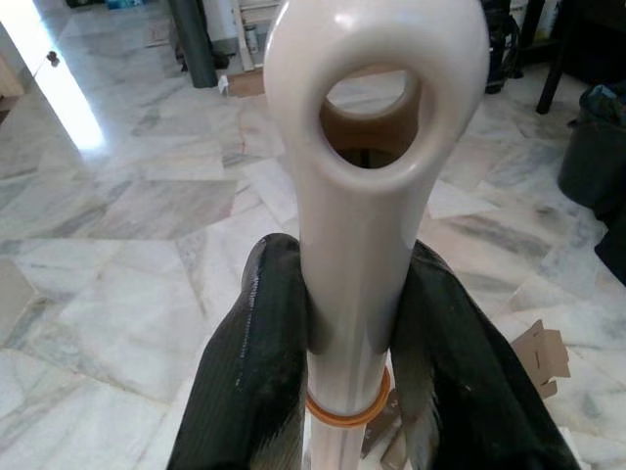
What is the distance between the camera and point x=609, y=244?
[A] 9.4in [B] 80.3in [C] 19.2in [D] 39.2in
D
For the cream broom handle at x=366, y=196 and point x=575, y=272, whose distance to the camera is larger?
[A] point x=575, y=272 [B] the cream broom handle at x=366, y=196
A
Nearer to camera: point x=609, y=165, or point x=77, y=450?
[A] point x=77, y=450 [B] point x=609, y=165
A
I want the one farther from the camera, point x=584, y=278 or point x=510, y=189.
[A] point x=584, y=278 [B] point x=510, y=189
B
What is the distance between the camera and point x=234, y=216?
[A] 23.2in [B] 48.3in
B
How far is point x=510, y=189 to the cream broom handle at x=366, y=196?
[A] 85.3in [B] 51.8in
B
